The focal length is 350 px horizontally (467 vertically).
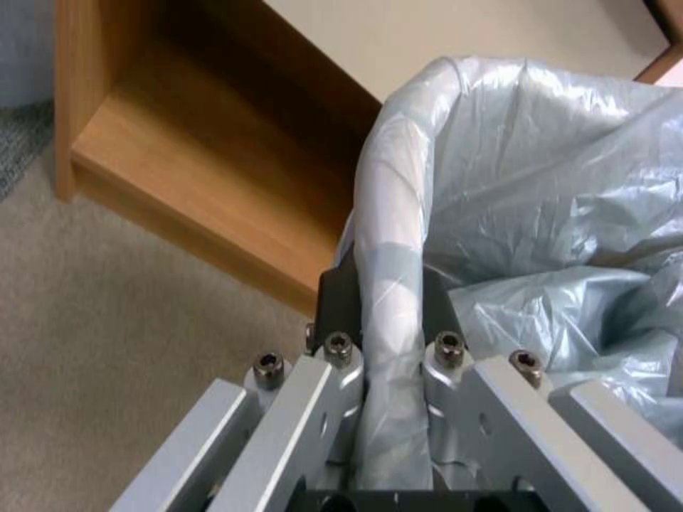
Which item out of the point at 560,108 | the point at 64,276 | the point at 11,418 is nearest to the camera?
the point at 560,108

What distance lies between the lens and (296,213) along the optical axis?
1.550 ft

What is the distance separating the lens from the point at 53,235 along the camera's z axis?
0.355 meters

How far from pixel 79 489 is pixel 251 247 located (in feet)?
0.749

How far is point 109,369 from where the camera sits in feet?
1.102

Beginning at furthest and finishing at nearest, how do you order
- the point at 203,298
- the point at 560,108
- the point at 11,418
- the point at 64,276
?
the point at 203,298
the point at 64,276
the point at 11,418
the point at 560,108

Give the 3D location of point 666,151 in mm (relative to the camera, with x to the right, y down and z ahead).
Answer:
(108, -26, 114)

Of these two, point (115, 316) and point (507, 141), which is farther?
point (115, 316)

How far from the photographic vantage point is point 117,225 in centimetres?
39.5

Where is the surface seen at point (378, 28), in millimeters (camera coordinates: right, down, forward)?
(25, -117, 237)

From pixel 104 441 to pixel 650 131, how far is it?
0.406 meters

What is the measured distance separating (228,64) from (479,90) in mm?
498

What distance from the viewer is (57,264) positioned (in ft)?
1.135

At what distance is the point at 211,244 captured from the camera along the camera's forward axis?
0.409 meters

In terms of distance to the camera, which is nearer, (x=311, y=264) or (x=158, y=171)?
(x=158, y=171)

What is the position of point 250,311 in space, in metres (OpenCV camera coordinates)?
(-0.119, 0.055, 0.448)

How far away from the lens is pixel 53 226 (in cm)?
35.8

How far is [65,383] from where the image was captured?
311 millimetres

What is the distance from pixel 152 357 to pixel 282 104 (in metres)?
0.335

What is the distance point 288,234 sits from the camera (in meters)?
0.450

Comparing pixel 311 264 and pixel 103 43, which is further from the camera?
pixel 311 264

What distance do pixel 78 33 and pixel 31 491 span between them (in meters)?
0.279

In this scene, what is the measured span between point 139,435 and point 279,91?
0.409m
